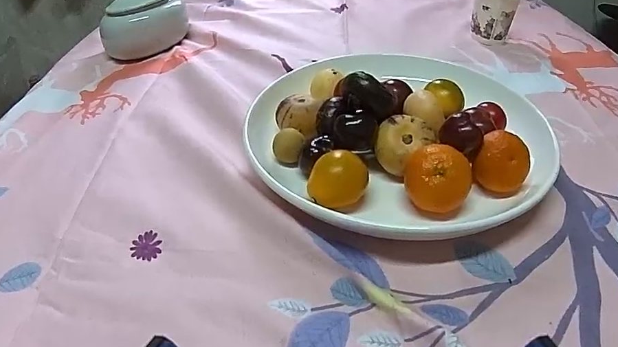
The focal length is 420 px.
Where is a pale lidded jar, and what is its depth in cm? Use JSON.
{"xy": [144, 16], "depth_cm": 48.7}
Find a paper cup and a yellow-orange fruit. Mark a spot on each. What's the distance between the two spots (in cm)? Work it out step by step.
Paper cup: pixel (495, 3), depth: about 49.4 cm
Yellow-orange fruit: pixel (337, 180), depth: about 27.5 cm
Difference across the image: about 33.6 cm
Depth difference = 49.4 - 27.5 = 21.9 cm
Distance = sqrt(difference across the image^2 + depth difference^2) = sqrt(33.6^2 + 21.9^2) = 40.1 cm
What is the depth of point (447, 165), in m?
0.266
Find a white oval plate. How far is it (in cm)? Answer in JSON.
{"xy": [546, 168], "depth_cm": 30.1}
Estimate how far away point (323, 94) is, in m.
0.361
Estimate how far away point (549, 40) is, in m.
0.551
